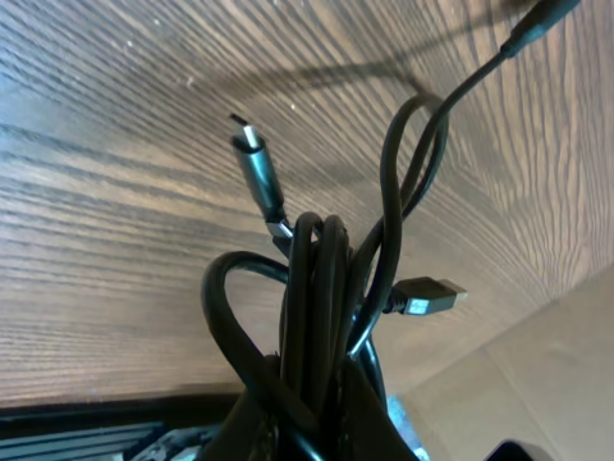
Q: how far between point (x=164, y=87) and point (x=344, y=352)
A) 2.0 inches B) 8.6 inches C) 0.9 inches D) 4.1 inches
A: D) 4.1 inches
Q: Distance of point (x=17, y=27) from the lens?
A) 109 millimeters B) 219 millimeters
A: A) 109 millimeters
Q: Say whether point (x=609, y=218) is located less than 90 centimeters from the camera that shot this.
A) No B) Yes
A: B) Yes
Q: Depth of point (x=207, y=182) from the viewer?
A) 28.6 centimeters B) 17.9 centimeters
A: B) 17.9 centimeters
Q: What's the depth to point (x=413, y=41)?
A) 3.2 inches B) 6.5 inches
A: B) 6.5 inches
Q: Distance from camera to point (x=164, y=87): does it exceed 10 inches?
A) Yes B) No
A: B) No
